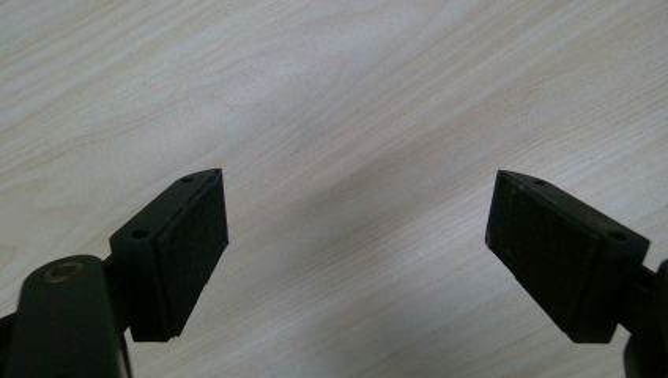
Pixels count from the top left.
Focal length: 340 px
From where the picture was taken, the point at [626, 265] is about 65 mm away.
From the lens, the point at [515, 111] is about 156 mm away.
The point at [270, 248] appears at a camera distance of 162 mm.
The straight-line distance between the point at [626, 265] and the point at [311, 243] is 118 mm.
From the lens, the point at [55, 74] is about 166 mm away.
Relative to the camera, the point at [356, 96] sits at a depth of 159 mm.
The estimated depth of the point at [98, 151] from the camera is 166 mm.
